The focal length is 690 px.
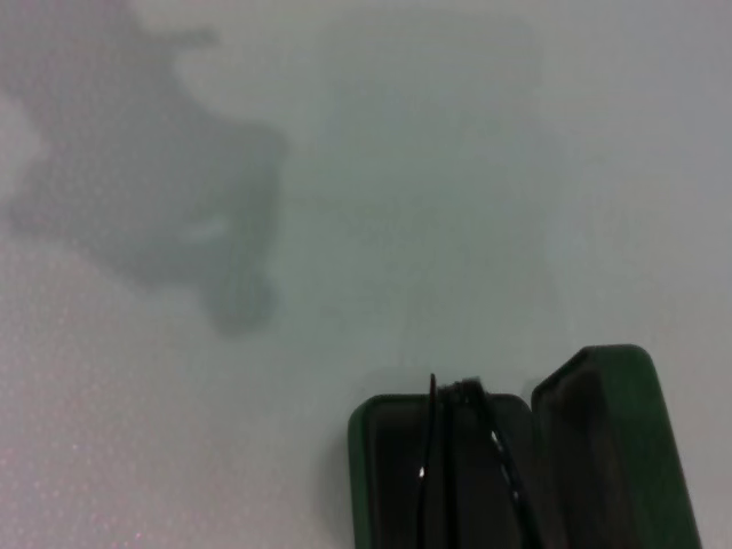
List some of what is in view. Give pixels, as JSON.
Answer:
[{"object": "green glasses case", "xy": [606, 459]}, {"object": "black glasses", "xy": [504, 454]}]

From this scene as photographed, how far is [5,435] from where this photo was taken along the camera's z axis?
7.68 inches
